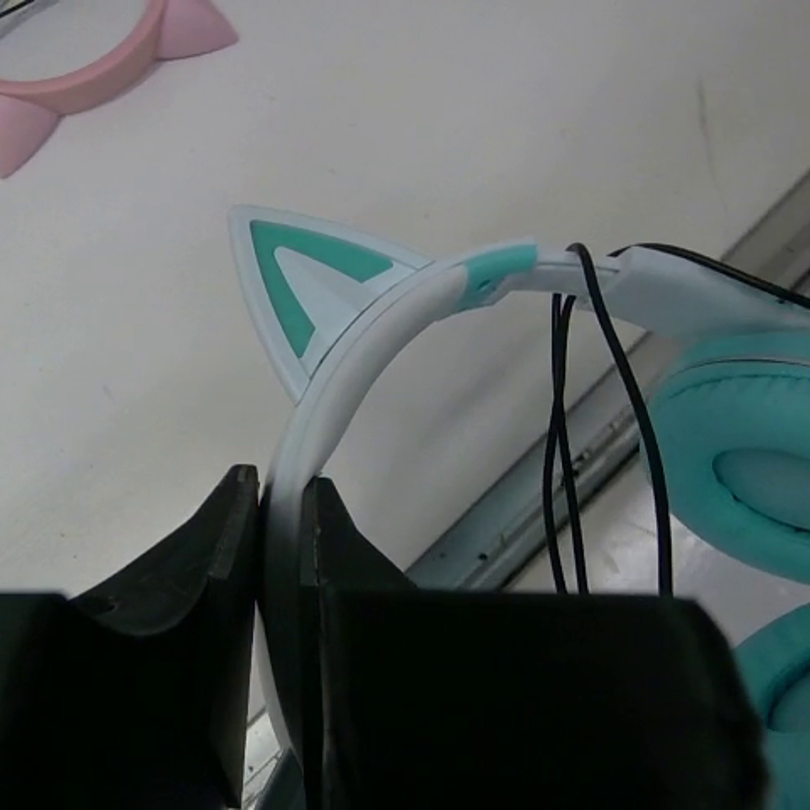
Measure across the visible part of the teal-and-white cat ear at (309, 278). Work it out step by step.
True span ≈ 4.1 cm
Edges: (235, 208), (353, 321)
Span in the image = √((353 - 235)² + (321 - 208)²) = 163 px
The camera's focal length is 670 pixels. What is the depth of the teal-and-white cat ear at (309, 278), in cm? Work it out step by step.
Distance = focal length × true span / span in the image = 670 × 4.1 / 163 = 16.9 cm
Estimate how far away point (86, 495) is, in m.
0.363
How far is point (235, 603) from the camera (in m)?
0.077
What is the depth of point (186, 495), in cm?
36.2
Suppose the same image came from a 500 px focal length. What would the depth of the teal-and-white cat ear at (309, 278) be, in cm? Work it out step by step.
Distance = focal length × true span / span in the image = 500 × 4.1 / 163 = 12.6 cm
